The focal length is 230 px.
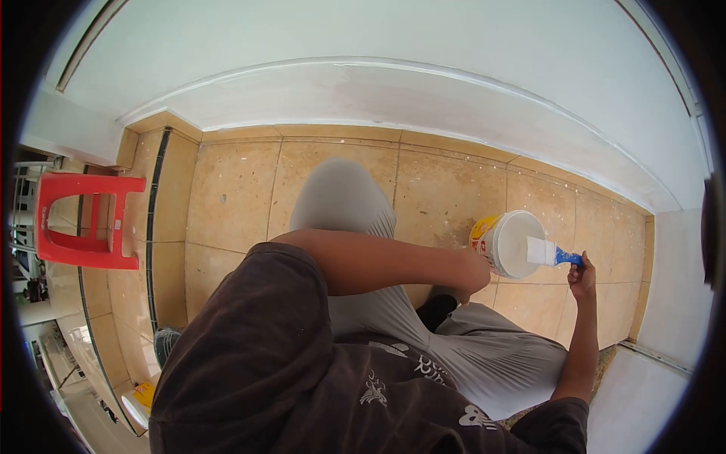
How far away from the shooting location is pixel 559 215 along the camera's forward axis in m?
0.692

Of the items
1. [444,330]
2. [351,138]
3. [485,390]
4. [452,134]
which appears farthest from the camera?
[351,138]

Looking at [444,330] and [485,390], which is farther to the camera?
[444,330]

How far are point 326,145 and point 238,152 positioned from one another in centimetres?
34.4

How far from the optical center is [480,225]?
25.70 inches

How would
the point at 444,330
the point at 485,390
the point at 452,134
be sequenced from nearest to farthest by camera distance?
1. the point at 485,390
2. the point at 444,330
3. the point at 452,134

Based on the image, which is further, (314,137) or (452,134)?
(314,137)

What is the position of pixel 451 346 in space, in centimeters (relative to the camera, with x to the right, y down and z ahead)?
(16.4, 21.6, 37.8)

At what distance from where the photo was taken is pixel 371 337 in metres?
0.334

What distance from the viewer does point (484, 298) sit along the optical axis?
0.705 metres

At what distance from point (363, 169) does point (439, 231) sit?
0.447 meters

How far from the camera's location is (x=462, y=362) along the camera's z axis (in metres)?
0.340

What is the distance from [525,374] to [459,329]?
0.217 metres

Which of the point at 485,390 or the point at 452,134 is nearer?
the point at 485,390

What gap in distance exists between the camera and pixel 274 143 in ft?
2.405

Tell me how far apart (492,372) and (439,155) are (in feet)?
2.118

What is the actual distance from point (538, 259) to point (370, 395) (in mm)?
482

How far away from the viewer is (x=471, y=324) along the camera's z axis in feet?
1.611

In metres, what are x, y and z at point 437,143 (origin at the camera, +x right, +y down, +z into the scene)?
(0.244, -0.293, 0.714)

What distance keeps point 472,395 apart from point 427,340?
0.150m

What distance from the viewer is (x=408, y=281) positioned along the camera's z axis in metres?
0.300

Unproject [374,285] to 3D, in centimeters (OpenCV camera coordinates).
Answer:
(1.3, 6.8, 29.0)

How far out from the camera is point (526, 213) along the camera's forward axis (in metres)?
0.528
